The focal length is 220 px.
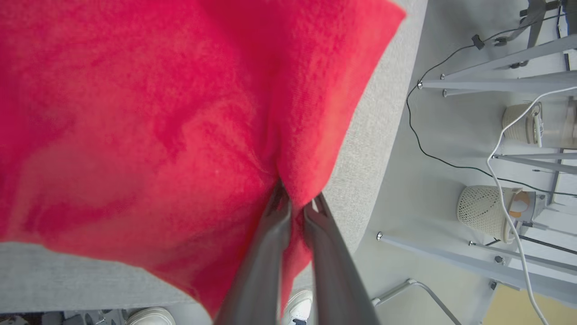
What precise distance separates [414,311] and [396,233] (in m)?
0.534

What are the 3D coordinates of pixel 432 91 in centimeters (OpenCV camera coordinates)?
(68.3, -33.1, 102.6)

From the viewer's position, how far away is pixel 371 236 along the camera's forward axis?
0.901 metres

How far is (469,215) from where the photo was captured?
1.247 meters

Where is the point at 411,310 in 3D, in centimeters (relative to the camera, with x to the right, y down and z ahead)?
(65.5, 78.1, 113.6)

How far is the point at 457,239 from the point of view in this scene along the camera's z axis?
1.352 meters

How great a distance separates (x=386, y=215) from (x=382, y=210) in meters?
0.045

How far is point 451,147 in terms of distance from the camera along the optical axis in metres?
1.185

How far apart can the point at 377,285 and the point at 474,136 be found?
108.9cm

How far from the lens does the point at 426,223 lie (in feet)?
3.707

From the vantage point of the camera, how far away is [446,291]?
4.416ft

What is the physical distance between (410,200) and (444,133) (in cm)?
41.2

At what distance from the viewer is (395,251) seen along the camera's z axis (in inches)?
39.63

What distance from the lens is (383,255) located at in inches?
38.02

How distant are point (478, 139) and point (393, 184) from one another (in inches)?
35.30

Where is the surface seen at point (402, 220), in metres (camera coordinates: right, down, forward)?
(0.532, 0.271, 1.014)

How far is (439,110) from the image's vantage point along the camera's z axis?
1.081 m
